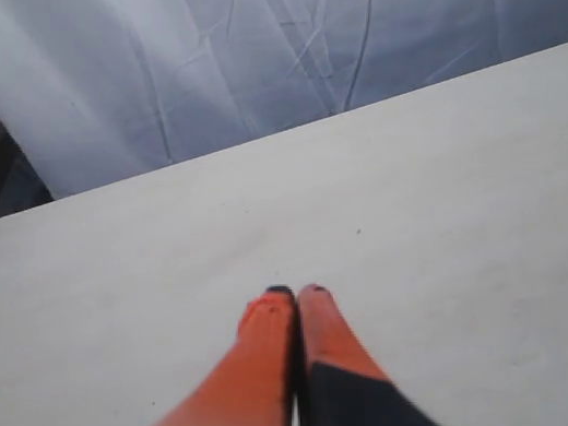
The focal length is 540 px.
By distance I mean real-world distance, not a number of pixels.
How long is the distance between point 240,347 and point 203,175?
555 millimetres

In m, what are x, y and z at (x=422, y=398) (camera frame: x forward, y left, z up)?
(0.346, -0.087, -0.116)

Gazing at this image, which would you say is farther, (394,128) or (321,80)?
(321,80)

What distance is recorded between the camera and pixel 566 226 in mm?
424

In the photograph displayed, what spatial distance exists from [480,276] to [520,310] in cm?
4.1

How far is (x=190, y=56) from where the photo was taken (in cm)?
72.3

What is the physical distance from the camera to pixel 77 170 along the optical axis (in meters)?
0.774

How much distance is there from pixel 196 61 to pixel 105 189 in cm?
21.2

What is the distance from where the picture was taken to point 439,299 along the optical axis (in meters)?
0.401

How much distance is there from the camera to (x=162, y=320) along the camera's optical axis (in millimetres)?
462

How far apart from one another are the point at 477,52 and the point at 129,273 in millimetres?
578

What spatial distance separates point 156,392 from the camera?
404 mm

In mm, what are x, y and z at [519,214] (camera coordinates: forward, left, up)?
(448, -196, -1)

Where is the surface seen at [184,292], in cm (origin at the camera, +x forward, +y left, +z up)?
(48.2, 8.8, -6.9)

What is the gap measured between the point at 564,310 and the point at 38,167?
67.6cm

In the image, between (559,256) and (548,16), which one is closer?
(559,256)

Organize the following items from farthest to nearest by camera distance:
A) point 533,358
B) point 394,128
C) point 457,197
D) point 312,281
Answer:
point 394,128 > point 457,197 > point 312,281 > point 533,358

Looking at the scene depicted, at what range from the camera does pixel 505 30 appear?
758 mm

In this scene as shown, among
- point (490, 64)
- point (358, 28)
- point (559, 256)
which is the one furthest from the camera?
point (490, 64)

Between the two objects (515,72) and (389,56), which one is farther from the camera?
(389,56)

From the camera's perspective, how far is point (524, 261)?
0.408 metres

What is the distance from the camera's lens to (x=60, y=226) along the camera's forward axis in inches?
24.67

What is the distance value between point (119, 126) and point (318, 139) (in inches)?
11.73
